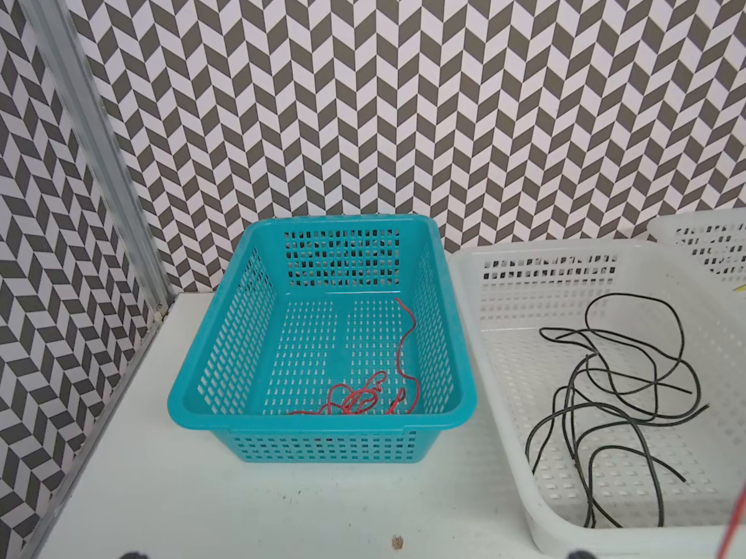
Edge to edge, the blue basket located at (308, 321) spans 10.1 inches.
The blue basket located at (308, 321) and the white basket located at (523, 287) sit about 11.8 inches from each other.
